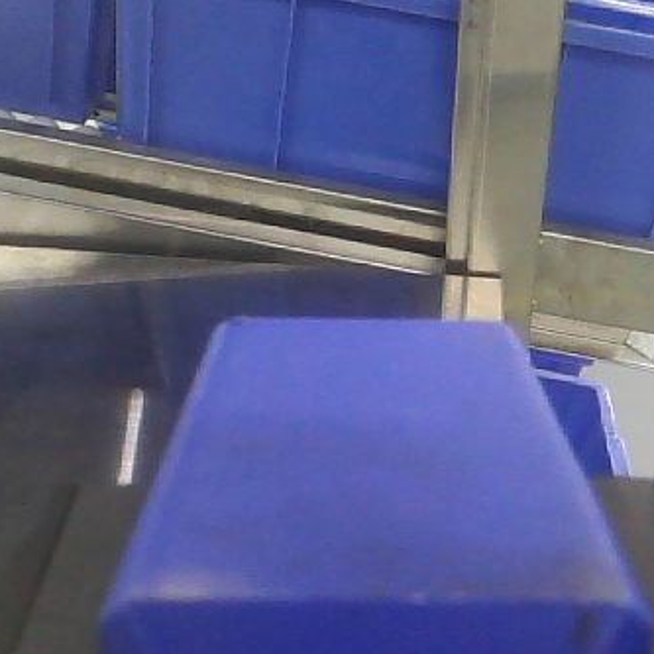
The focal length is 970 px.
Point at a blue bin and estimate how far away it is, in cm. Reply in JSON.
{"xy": [374, 590], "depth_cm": 7.1}
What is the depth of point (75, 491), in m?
0.104
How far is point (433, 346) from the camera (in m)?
0.110
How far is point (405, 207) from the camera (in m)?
0.705
